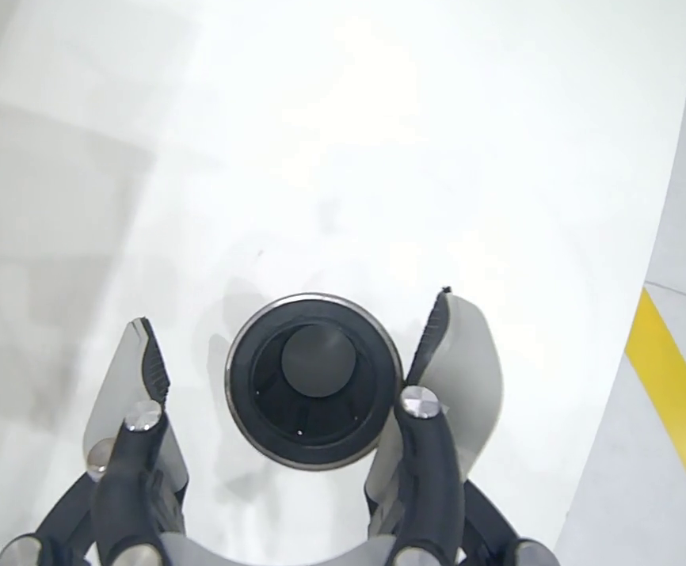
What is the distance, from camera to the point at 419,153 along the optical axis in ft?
0.61

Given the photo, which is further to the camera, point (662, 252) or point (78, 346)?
point (662, 252)

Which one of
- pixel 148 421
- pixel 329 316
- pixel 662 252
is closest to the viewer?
pixel 148 421

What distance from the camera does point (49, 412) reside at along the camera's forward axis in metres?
0.17

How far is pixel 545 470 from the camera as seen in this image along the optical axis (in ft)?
0.57

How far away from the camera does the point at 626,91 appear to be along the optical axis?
7.53 inches

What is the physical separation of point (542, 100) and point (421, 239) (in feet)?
0.29

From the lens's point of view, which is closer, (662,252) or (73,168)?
(73,168)

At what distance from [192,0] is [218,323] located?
0.17 meters

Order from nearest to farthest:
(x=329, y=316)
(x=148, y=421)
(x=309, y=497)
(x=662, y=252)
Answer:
(x=148, y=421), (x=329, y=316), (x=309, y=497), (x=662, y=252)

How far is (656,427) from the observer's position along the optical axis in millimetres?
795

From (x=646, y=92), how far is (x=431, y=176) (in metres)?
0.11

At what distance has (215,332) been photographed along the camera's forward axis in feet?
0.58

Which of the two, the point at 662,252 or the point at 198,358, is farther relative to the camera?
the point at 662,252

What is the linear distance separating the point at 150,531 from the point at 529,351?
169 millimetres

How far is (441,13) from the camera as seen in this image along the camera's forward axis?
0.19 meters

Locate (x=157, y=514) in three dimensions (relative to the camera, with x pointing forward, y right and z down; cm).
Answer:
(6.4, -3.5, 4.4)

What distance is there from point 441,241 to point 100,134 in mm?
179

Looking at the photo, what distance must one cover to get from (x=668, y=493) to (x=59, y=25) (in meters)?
1.17

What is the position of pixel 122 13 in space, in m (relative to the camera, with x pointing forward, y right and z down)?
(0.191, -0.116, -0.144)

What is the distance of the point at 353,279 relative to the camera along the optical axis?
18.0 centimetres

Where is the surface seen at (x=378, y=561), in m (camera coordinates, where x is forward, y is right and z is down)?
(0.058, 0.006, 0.045)

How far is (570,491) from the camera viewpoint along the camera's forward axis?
0.565 feet
